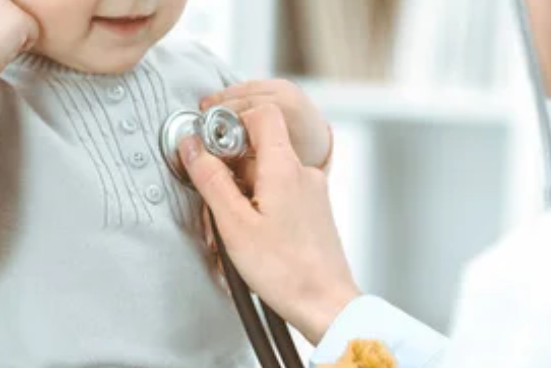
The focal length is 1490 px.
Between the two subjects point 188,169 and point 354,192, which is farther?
point 354,192

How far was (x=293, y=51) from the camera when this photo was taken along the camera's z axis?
3.05 meters

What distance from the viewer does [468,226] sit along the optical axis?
3.41 meters

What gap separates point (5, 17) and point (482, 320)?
52cm

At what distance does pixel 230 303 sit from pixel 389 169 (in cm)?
211

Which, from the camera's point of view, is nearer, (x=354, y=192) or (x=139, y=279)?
(x=139, y=279)

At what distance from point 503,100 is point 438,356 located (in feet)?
5.64

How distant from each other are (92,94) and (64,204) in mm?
103

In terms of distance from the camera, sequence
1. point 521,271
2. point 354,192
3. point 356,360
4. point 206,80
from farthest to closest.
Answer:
point 354,192 → point 206,80 → point 356,360 → point 521,271

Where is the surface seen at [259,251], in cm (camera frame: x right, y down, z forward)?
(-1, 6, 123)

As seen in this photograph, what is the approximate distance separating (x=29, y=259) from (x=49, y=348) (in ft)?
0.24

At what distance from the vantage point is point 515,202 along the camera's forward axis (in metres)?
2.91

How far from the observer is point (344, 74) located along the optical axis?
299 cm

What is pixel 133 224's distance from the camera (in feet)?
3.98

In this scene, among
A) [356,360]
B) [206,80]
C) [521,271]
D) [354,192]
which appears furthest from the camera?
[354,192]

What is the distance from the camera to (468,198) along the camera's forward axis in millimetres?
3392

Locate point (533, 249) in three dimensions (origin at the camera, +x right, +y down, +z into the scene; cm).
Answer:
(14, 3, 80)

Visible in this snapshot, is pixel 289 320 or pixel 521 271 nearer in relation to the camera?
pixel 521 271

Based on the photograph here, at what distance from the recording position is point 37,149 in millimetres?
1193

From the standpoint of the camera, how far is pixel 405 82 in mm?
2971

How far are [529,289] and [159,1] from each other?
0.53 meters

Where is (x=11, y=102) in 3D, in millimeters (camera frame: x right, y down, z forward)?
(-212, -65, 1203)

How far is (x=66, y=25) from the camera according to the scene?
1185 millimetres
